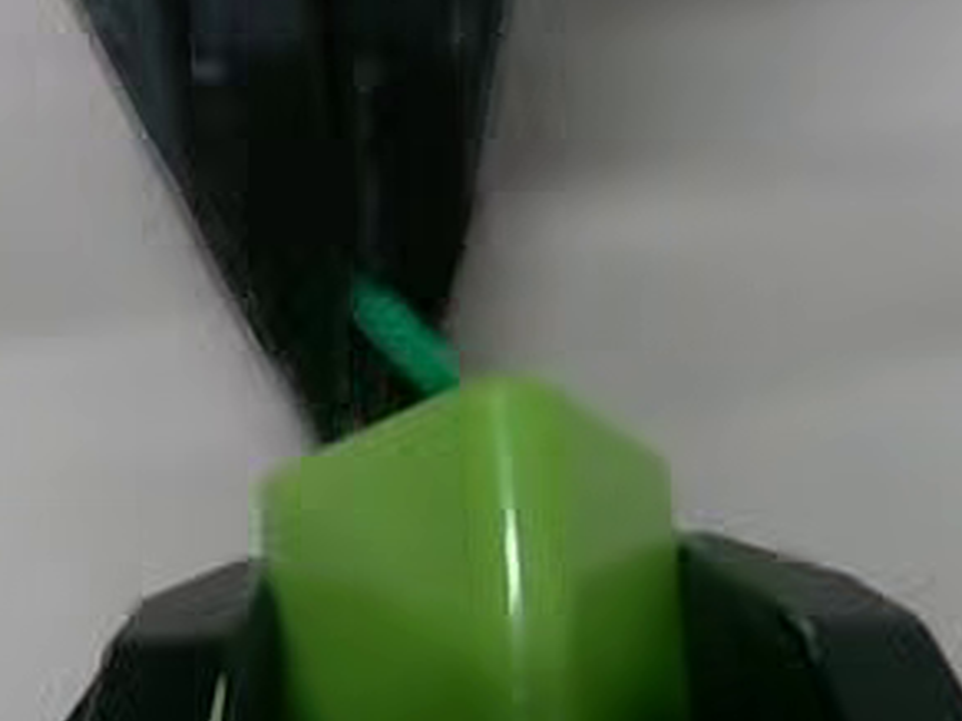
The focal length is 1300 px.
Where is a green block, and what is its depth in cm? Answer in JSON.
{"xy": [467, 557], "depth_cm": 7.8}
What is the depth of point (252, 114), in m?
0.087
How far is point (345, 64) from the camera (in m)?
0.088
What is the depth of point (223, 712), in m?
0.073
